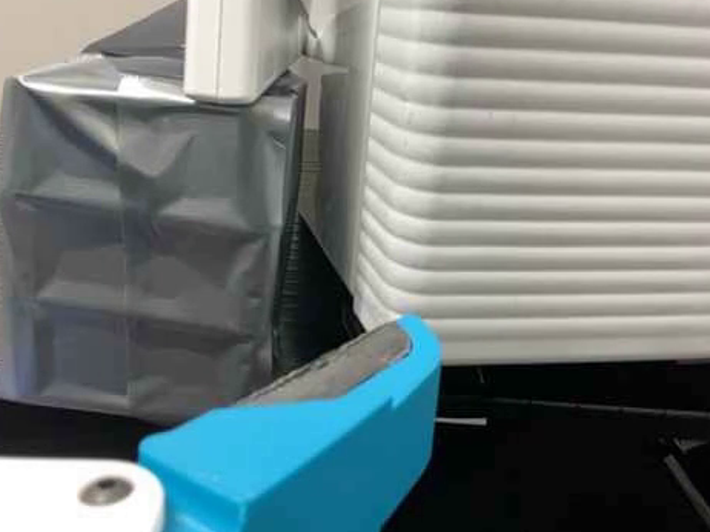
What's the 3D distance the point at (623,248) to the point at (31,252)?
The Euclidean distance from the point at (623,248) to the point at (31,252) measures 18 cm.
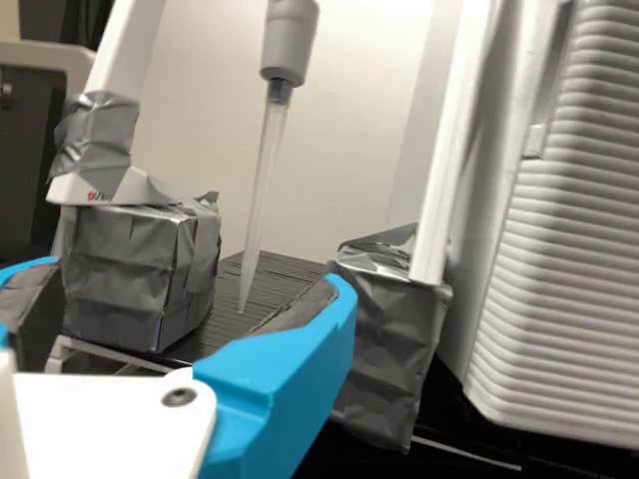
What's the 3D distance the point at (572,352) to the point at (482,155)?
The Euclidean distance from the point at (572,352) to the point at (482,155) measures 15 cm.
